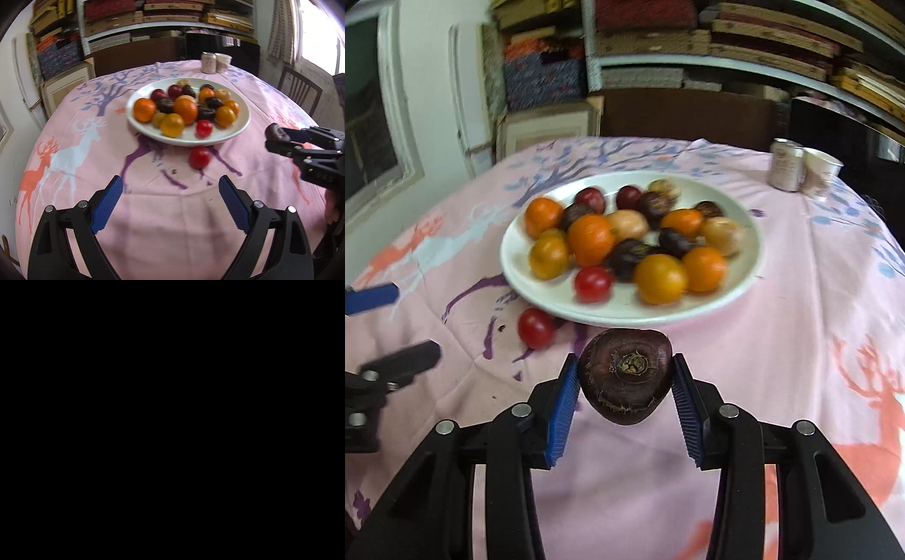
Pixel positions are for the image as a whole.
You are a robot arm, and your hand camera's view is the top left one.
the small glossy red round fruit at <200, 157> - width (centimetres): 2.9
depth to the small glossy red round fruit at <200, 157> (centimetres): 17.3
